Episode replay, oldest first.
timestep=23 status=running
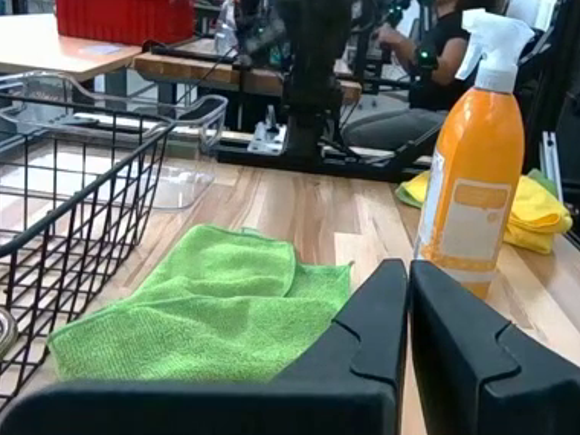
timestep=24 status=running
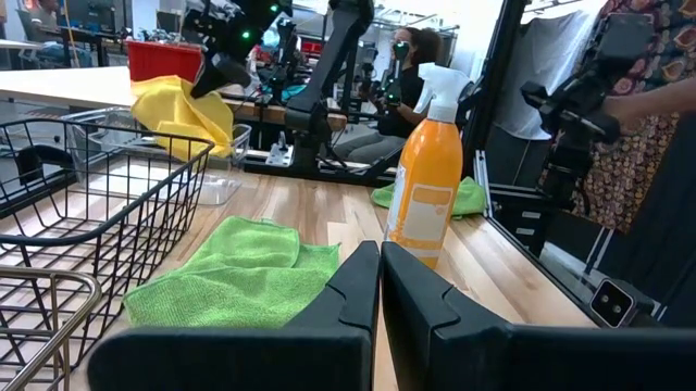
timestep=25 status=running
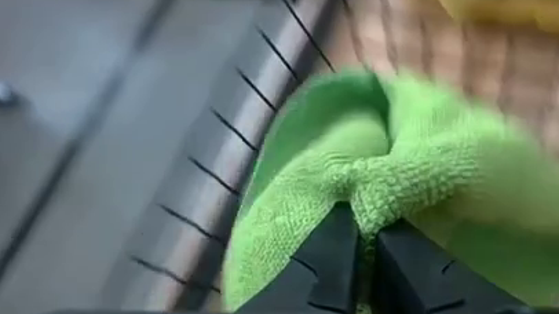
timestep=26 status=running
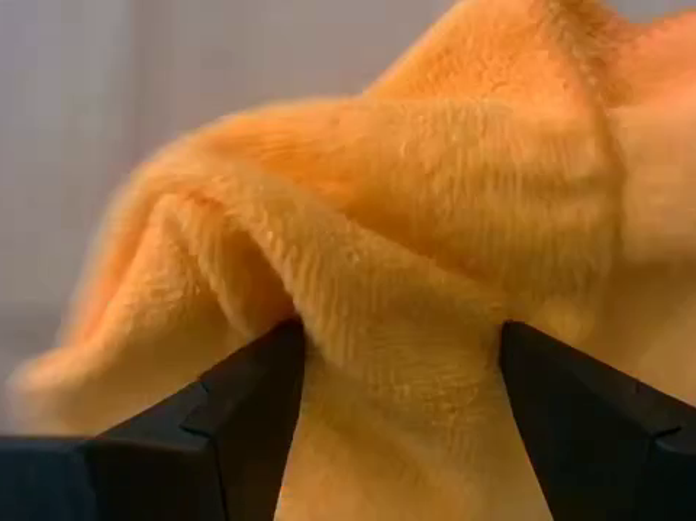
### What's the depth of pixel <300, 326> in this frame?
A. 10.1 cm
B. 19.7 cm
A.

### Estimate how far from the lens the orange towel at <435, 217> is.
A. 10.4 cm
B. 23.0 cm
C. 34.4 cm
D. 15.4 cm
A.

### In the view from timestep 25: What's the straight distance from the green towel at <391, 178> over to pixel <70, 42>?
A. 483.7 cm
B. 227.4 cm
B.

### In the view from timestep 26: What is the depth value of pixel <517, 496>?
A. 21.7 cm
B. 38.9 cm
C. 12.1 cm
C.

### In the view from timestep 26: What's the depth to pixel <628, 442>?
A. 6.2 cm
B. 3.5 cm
A.

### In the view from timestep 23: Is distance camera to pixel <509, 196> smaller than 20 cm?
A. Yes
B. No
B.

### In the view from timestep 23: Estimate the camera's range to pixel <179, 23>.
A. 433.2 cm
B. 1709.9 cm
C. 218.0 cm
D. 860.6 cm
C.

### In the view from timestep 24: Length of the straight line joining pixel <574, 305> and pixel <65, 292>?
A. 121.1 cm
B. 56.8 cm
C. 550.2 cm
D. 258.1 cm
B.

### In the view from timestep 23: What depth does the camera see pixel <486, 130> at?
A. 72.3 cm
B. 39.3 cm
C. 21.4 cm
B.

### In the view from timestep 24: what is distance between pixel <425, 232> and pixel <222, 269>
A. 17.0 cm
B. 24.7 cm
B.

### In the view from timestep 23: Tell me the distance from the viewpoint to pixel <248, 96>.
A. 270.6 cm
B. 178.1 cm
B.

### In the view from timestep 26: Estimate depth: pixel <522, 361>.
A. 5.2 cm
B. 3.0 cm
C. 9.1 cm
C.

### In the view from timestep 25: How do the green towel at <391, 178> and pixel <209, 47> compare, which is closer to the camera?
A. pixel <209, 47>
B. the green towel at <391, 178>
B.

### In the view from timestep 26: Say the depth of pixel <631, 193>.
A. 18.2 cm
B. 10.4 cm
B.

